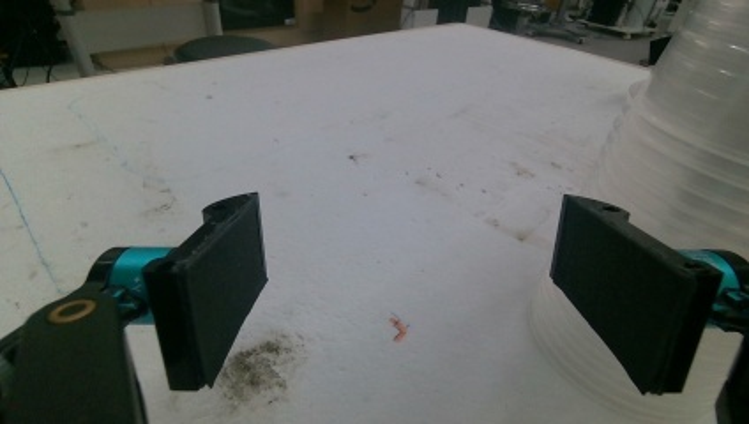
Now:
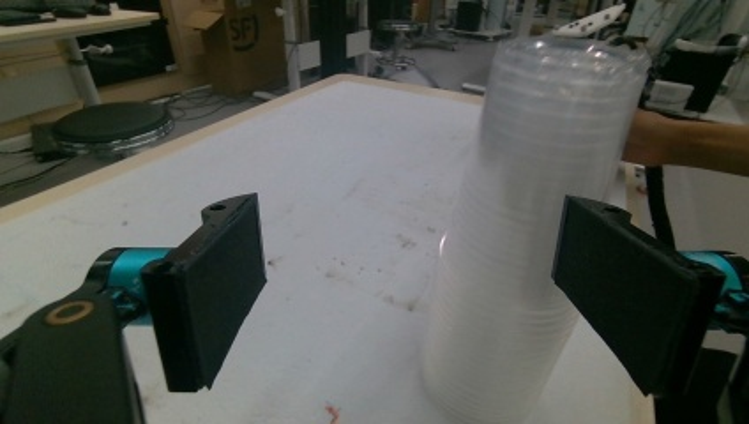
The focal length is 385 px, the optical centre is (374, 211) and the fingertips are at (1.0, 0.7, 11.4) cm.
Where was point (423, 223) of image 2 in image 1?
[545, 157]
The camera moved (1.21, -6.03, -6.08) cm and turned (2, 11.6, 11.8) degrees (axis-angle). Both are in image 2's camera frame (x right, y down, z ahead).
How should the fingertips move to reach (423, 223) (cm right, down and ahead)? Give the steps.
Same point in image 1: (545, 157)
Lens distortion: small
With the camera's turn undone = (545, 157) rotated by (-2, -11.6, -11.8) degrees = (446, 150)
Parallax in y = 150 − 223 = -73 px
Pixels from centre = 150 − 211 = -61 px
Depth = (focal length × move down − pixels from centre × move ahead) / parallax = (385 × (-6.03) − (-61) × (-6.08)) / (-73) = (-2321.55 − 370.88) / (-73) = -2692.43 / (-73) = 36.9 cm
Right of the camera = (x − centre x) × depth / focal length = (423 − 374) × 36.9 / 385 = 4.7 cm
Down from the camera = (y − centre y) × depth / focal length = (223 − 211) × 36.9 / 385 = 1.2 cm
From the fingertips = (right, down, depth) − fingertips = (4.7, 1.2, 36.9) − (1.0, 0.7, 11.4) = (3.7, 0.5, 25.5) cm
Between the fingers? no
